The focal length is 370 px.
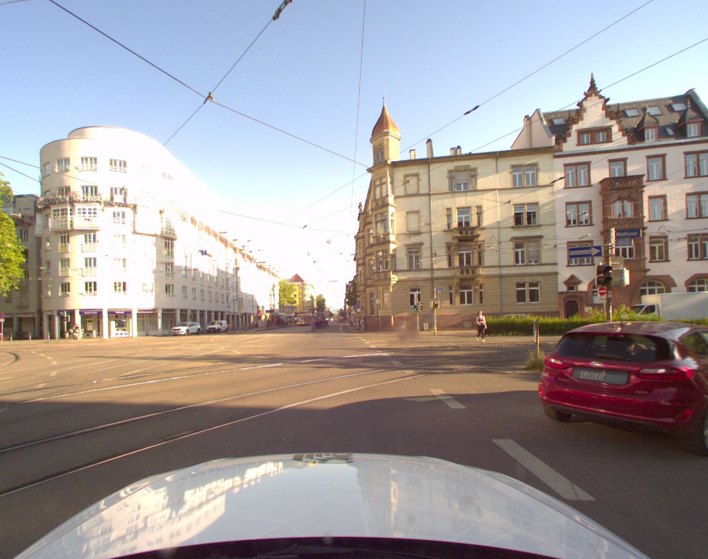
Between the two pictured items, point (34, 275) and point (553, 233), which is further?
point (34, 275)

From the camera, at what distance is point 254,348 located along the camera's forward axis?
63.1 ft

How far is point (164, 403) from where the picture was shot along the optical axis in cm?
638

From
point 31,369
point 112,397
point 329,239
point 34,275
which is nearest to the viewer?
point 112,397

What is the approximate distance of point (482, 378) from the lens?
347 inches

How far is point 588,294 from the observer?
37.9 metres

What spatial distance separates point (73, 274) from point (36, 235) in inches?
316

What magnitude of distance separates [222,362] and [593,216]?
3902cm

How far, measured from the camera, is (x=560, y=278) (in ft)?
126

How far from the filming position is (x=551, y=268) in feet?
126

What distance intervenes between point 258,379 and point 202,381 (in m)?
1.39

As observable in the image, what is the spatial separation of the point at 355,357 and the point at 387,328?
26247 mm

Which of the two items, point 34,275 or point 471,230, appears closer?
point 471,230

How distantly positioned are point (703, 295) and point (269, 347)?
35377 millimetres

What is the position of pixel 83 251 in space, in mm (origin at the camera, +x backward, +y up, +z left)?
(-39582, 3191, 31010)

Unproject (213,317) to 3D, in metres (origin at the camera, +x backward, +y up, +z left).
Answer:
(-58.94, -6.21, 23.69)

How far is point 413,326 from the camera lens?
129 ft

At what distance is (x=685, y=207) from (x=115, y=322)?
6145 cm

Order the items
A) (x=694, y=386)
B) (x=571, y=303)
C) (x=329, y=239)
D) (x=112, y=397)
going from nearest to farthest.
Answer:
(x=694, y=386), (x=112, y=397), (x=329, y=239), (x=571, y=303)

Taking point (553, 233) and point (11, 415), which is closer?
point (11, 415)

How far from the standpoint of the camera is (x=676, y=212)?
38098 mm

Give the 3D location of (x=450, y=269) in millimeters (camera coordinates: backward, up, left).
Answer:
(-39216, 890, -9666)

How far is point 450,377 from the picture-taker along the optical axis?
29.5ft
